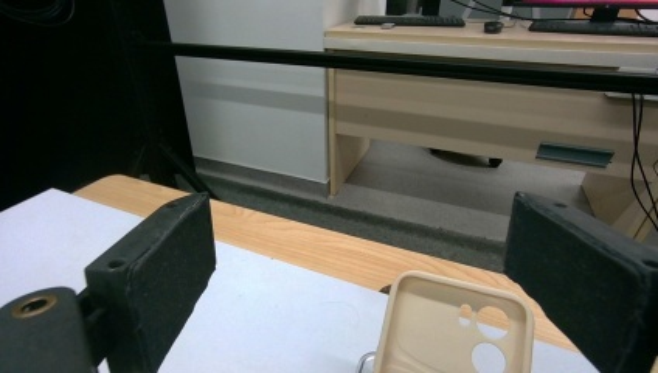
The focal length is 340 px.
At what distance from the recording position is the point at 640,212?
1.183 metres

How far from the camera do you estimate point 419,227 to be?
4.753 ft

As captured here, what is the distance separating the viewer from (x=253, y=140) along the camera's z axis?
5.453ft

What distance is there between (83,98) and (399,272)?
1422 millimetres

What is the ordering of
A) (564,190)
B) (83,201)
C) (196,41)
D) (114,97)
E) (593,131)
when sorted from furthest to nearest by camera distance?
(564,190), (196,41), (114,97), (593,131), (83,201)

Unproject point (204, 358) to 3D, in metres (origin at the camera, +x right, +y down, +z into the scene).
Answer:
(-0.106, 0.147, 0.286)

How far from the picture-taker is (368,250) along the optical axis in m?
0.428

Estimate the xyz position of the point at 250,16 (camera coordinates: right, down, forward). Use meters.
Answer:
(-0.307, -0.670, 1.329)

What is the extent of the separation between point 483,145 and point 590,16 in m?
0.652

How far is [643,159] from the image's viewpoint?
3.495 feet

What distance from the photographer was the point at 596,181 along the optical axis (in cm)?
153.3

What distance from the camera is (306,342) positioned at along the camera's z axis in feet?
0.976

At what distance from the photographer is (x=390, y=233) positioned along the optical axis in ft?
4.657

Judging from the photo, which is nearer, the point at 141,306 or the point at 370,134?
the point at 141,306

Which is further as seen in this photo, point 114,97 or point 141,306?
point 114,97

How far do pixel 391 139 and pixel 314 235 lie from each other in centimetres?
102.3

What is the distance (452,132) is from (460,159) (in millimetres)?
764
